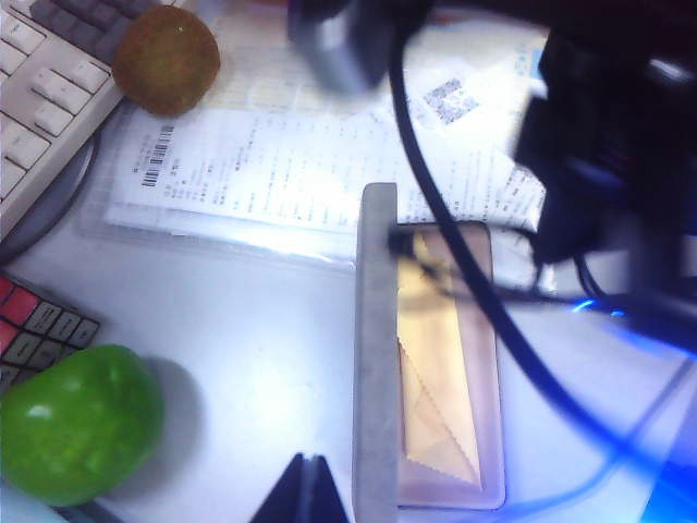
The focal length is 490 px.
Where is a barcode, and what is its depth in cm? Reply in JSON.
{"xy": [160, 147], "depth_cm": 35.0}
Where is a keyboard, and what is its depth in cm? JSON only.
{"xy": [59, 44], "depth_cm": 34.7}
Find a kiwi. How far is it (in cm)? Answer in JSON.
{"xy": [166, 65], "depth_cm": 31.6}
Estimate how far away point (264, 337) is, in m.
0.307
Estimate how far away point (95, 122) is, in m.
0.344
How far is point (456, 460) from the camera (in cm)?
27.2
